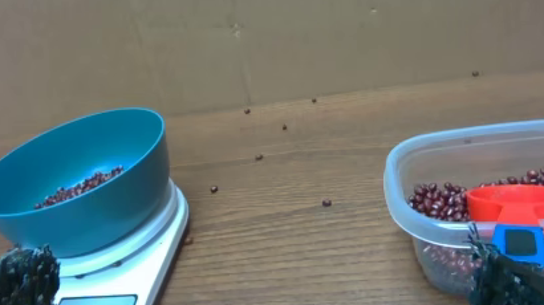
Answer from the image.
tool-frame planar TCP move to the white scale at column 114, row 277 (mm; positive means right and up) = (-123, -187)
the blue bowl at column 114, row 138 camera depth (mm) = 454
gripper approach distance the white scale (mm) = 184
side offset from the gripper to the blue bowl (mm; count right as positive) = -165
